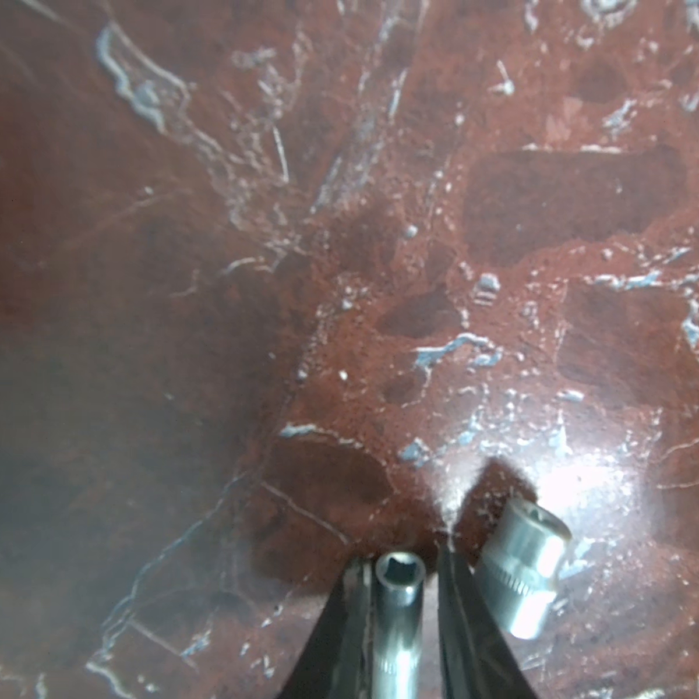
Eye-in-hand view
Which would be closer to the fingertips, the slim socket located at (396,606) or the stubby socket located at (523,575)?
Given the slim socket located at (396,606) and the stubby socket located at (523,575), the closer one to the gripper is the slim socket.

